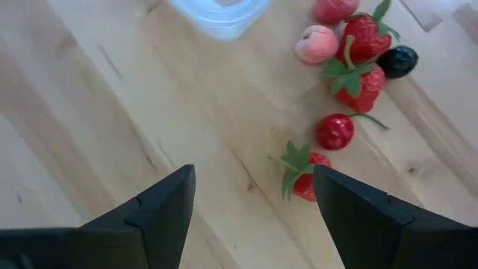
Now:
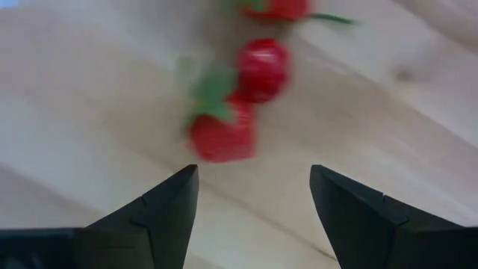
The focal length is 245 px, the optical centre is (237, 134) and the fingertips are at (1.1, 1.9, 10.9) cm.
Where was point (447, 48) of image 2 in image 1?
[439, 165]
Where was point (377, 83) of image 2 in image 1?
[396, 170]
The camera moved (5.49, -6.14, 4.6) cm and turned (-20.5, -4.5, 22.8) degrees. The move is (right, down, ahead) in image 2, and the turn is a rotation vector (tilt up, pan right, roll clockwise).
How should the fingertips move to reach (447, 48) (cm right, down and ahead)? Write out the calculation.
Match in image 1: (439, 165)
Lens distortion: small
Without the rotation = (439, 165) rotated by (20.5, 4.5, -22.8) degrees = (470, -23)
Disparity in y = -23 - 48 = -71 px
Pixels from centre = -23 - 134 = -157 px
Depth = (focal length * move down - pixels from centre * move ahead) / disparity = (245 * (-6.14) - (-157) * 4.6) / (-71) = (-1504.3 - (-722.2)) / (-71) = -782.1 / (-71) = 11.0 cm
Right of the camera: about 9.6 cm
Down from the camera: about -3.9 cm
Offset = (right, down, depth) - fingertips = (9.6, -3.9, 11.0) - (1.1, 1.9, 10.9) = (8.5, -5.8, 0.1) cm
Between the fingers? no
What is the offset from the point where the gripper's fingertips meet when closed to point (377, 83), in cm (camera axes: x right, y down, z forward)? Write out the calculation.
Match in image 1: (396, 170)
Lens distortion: small
Without the rotation = (396, 170) rotated by (20.5, 4.5, -22.8) degrees = (419, 5)
Disparity in y = 5 - 83 = -78 px
Pixels from centre = 5 - 134 = -129 px
Depth = (focal length * move down - pixels from centre * move ahead) / disparity = (245 * (-6.14) - (-129) * 4.6) / (-78) = (-1504.3 - (-593.4)) / (-78) = -910.9 / (-78) = 11.7 cm
Right of the camera = (x - centre x) * depth / focal length = (377 - 237) * 11.7 / 245 = 6.7 cm
Down from the camera = (y - centre y) * depth / focal length = (83 - 134) * 11.7 / 245 = -2.4 cm
Offset = (right, down, depth) - fingertips = (6.7, -2.4, 11.7) - (1.1, 1.9, 10.9) = (5.6, -4.3, 0.8) cm
Between the fingers? no
